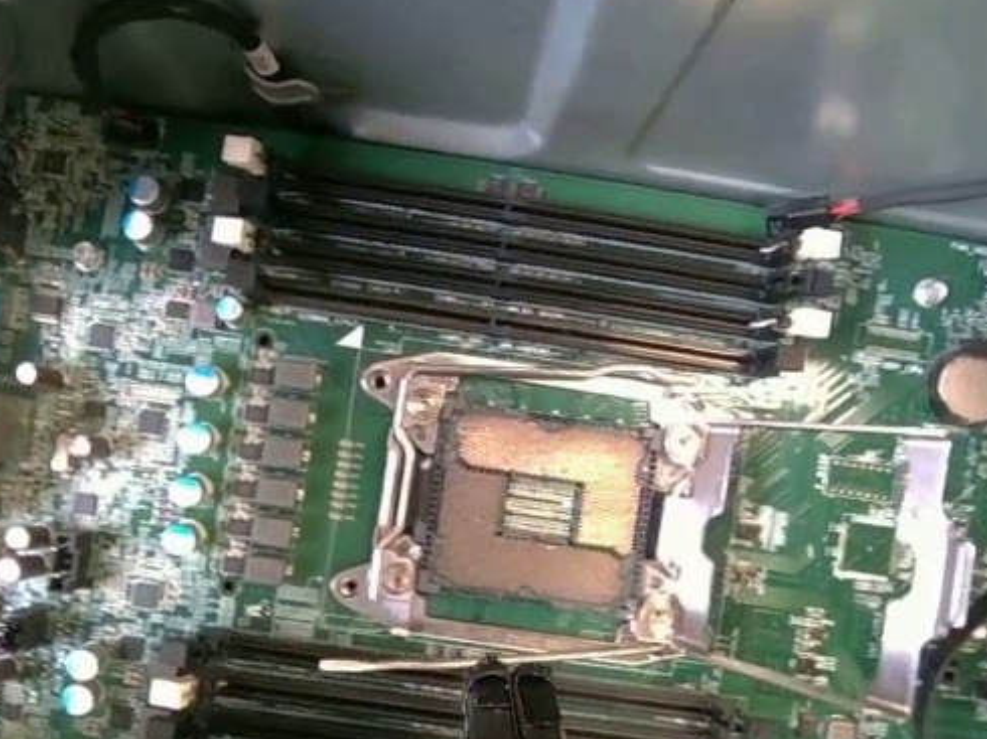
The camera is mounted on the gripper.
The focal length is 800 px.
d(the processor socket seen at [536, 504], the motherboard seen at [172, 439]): 10 centimetres.
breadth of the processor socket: 6 centimetres.
